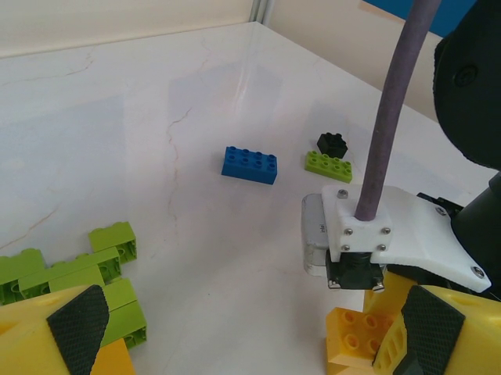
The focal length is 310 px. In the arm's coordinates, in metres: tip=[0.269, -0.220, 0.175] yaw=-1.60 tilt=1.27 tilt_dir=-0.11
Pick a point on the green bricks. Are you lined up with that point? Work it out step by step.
Green bricks: at (86, 273)
Where the gripper would land, going straight down: below the image
Offset right in the image ≈ -0.092 m
Offset up in the image ≈ 0.070 m
Image right, in the arm's axes = (cos(yaw), sin(yaw)) = (cos(-1.60), sin(-1.60)) = (-0.029, -1.000)
Image up, in the arm's axes = (-sin(yaw), cos(yaw)) = (1.000, -0.029)
Move = offset right * image right + offset up * image up = -0.092 * (-0.029, -1.000) + 0.070 * (1.000, -0.029) = (0.073, 0.090) m
Target = tip + move = (0.269, -0.220) + (0.073, 0.090) = (0.342, -0.130) m
Distance to move = sqrt(0.073^2 + 0.090^2) = 0.116 m
Lined up (within 0.02 m)? 0.116 >= 0.02, so no
